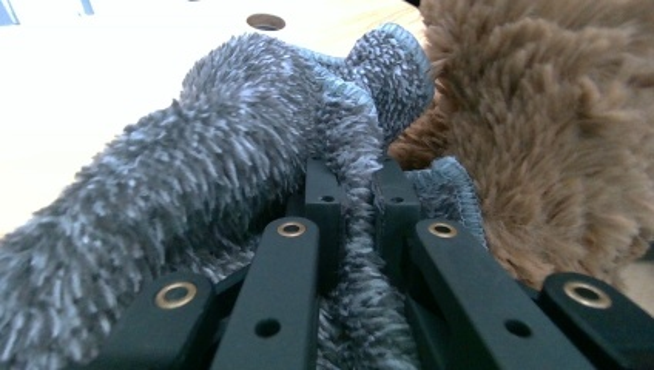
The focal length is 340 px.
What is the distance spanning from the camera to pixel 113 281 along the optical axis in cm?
6.8

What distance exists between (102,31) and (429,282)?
0.428 m

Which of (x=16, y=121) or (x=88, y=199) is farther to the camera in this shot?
(x=16, y=121)

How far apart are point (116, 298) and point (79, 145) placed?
234mm

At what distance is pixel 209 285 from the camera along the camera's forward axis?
61mm

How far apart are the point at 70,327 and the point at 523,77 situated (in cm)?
13.7

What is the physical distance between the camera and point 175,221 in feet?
0.246

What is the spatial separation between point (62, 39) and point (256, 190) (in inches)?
14.87

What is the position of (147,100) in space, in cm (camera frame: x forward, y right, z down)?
(29.0, -15.7, -7.4)

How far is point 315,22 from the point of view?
442 millimetres

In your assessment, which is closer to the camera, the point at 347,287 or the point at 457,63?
the point at 347,287

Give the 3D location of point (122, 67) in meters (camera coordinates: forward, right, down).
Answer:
(0.317, -0.195, -0.113)

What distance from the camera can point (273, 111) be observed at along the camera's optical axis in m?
0.095

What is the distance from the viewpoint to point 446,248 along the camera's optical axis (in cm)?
6.8

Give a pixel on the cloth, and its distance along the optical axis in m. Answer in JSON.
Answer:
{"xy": [355, 232], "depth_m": 0.089}

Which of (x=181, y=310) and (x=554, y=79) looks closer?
(x=181, y=310)

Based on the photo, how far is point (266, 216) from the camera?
0.095 meters

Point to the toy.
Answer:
[540,131]

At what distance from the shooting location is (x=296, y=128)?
0.324ft
